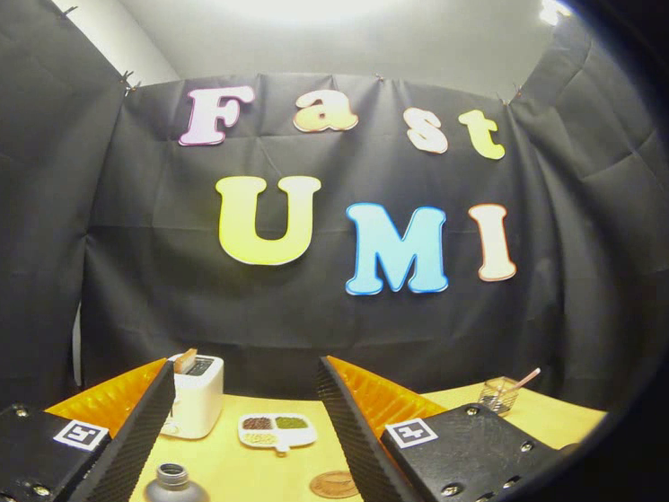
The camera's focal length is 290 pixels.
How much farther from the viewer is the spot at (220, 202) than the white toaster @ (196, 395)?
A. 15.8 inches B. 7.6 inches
A.
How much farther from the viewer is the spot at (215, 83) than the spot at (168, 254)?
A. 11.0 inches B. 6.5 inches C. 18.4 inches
B.
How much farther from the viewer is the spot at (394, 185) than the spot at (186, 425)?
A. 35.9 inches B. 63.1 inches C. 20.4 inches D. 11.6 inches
C.
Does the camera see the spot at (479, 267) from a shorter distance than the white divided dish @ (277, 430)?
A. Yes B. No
B.
